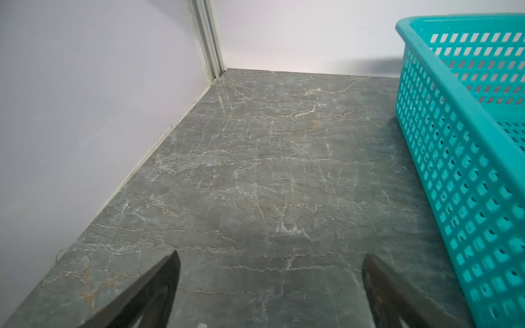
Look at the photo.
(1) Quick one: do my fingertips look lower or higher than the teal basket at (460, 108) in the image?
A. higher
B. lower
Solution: B
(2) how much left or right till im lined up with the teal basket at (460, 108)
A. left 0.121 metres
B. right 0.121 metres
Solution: B
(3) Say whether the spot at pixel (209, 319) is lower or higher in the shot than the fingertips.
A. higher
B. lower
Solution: B
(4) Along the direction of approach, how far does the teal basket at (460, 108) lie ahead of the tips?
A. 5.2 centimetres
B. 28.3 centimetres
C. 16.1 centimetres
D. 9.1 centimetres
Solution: A
